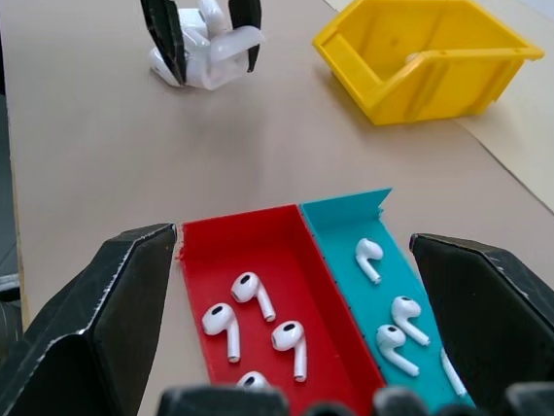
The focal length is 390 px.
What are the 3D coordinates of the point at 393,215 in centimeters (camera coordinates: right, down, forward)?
(8.6, 0.5, 28.3)

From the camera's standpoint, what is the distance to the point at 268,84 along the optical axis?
0.37 m

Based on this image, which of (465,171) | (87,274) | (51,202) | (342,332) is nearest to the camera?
(87,274)

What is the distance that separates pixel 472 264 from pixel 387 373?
0.15 meters

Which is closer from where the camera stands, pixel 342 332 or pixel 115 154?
pixel 342 332

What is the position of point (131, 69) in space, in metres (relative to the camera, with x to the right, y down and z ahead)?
(-0.134, -0.128, 0.349)

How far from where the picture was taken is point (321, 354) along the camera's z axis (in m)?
0.20

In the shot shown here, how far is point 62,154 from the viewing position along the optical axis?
268mm

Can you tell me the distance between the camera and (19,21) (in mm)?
367

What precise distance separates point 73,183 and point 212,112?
0.421 ft

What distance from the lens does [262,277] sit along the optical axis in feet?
0.75

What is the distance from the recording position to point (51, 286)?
0.20 m

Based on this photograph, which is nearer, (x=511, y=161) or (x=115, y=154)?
(x=115, y=154)

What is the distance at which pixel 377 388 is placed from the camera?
17.7 centimetres

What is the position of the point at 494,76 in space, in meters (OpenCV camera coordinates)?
(0.199, -0.121, 0.353)

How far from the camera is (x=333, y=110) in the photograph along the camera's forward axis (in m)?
0.36

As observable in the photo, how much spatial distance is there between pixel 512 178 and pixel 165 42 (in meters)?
0.30

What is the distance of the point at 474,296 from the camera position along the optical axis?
7.5 centimetres

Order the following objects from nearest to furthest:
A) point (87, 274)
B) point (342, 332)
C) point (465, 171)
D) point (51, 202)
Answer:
point (87, 274)
point (342, 332)
point (51, 202)
point (465, 171)

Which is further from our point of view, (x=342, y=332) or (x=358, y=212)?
(x=358, y=212)

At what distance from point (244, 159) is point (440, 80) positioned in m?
0.18

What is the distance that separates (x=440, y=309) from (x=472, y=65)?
31.2cm
